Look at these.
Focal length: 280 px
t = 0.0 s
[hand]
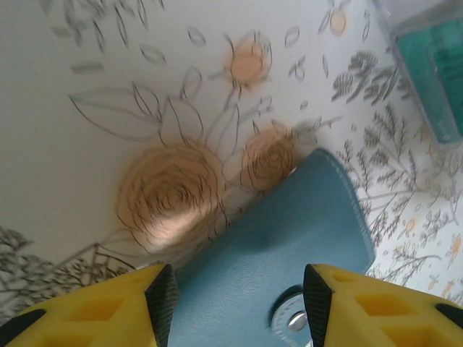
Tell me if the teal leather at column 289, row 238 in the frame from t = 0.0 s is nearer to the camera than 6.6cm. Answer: no
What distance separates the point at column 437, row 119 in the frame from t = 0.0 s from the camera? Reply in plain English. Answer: 16.5cm, roughly.
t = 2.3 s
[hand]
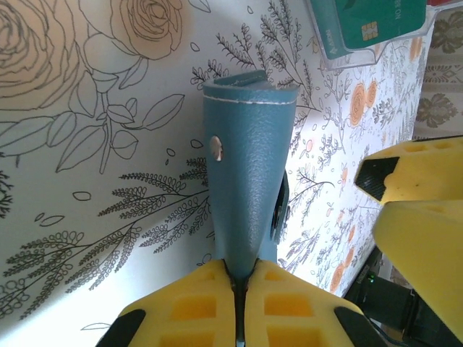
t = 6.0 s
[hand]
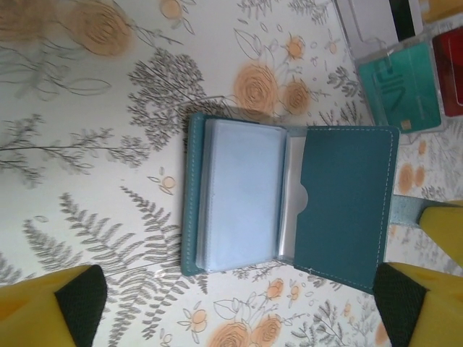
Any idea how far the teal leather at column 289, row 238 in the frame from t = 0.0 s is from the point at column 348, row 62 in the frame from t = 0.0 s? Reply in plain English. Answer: Estimated: 8.3cm.
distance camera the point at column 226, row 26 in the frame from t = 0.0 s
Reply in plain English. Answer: The point at column 226, row 26 in the frame from t = 0.0 s sits about 9.4cm away.
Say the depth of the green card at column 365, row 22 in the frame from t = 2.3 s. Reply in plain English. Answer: Roughly 16.1cm from the viewpoint.
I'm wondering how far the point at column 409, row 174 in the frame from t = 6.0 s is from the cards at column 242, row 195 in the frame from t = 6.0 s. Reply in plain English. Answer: About 28.2cm apart.
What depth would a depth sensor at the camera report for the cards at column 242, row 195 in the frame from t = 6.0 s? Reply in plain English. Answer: 18.7cm from the camera.
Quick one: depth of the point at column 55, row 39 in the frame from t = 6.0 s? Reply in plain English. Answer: Maybe 13.3cm.
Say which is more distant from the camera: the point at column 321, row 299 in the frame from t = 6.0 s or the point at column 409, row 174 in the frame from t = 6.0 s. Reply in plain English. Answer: The point at column 409, row 174 in the frame from t = 6.0 s.
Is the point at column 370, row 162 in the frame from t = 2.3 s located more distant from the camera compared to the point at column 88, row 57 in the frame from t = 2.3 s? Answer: yes
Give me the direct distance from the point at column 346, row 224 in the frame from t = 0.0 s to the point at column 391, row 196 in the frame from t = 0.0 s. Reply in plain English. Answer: Estimated: 7.0cm.
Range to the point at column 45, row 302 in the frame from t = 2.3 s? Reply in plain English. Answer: Estimated at 8.3cm.
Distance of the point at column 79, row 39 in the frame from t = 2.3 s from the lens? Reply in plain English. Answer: 7.6cm.
